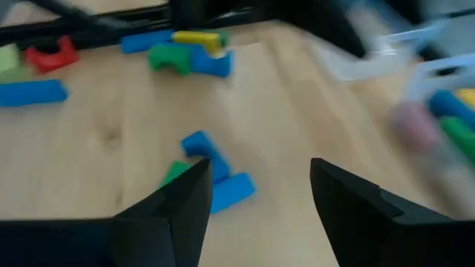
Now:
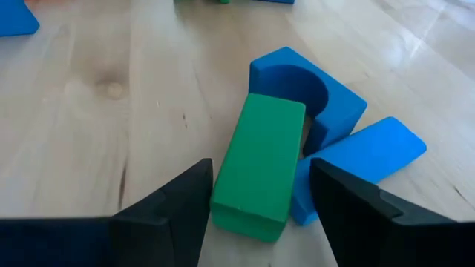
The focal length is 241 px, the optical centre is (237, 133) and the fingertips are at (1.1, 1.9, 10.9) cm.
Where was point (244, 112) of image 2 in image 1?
[172, 172]
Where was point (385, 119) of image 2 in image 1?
[241, 174]
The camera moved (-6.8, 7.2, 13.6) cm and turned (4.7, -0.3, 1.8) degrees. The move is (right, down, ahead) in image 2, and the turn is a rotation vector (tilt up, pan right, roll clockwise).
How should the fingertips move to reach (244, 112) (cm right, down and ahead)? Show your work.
Match in image 1: (172, 172)
Lens distortion: small
With the camera's turn undone = (172, 172) rotated by (-4.7, 0.3, -1.8) degrees = (174, 195)
Parallax in y = 195 − 112 = 83 px
Pixels from centre = 195 − 133 = 62 px
Depth = (focal length × move down − pixels from centre × move ahead) ÷ parallax = (241 × 7.2 − 62 × 13.6) ÷ 83 = (1735.2 − 843.2) ÷ 83 = 892 ÷ 83 = 10.7 cm
Right of the camera = (x − centre x) × depth ÷ focal length = (244 − 237) × 10.7 ÷ 241 = 0.3 cm
Down from the camera = (y − centre y) × depth ÷ focal length = (112 − 133) × 10.7 ÷ 241 = -0.9 cm
Offset = (right, down, depth) − fingertips = (0.3, -0.9, 10.7) − (1.1, 1.9, 10.9) = (-0.8, -2.8, -0.2) cm
Between the fingers? no
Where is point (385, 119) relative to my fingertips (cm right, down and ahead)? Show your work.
Match in image 1: (241, 174)
Lens distortion: small
With the camera's turn undone = (241, 174) rotated by (-4.7, 0.3, -1.8) degrees = (244, 195)
Parallax in x = 244 − 385 = -141 px
Pixels from centre = 244 − 237 = 7 px
Depth = (focal length × move right − pixels from centre × move ahead) ÷ parallax = (241 × (-6.8) − 7 × 13.6) ÷ (-141) = (-1638.8 − 95.2) ÷ (-141) = -1734 ÷ (-141) = 12.3 cm
Right of the camera = (x − centre x) × depth ÷ focal length = (385 − 237) × 12.3 ÷ 241 = 7.6 cm
Down from the camera = (y − centre y) × depth ÷ focal length = (119 − 133) × 12.3 ÷ 241 = -0.7 cm
Offset = (right, down, depth) − fingertips = (7.6, -0.7, 12.3) − (1.1, 1.9, 10.9) = (6.5, -2.6, 1.4) cm
Between the fingers? no
